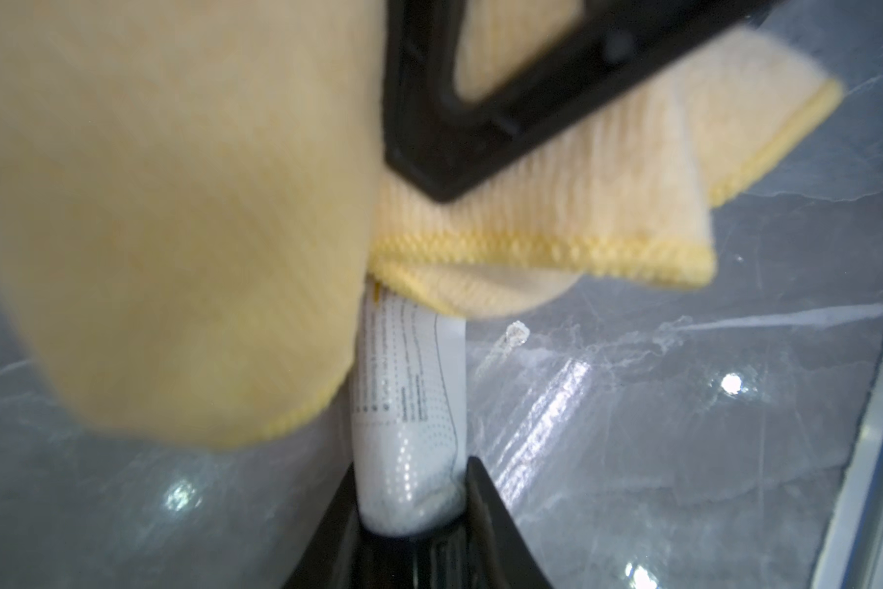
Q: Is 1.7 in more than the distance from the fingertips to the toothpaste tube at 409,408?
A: Yes
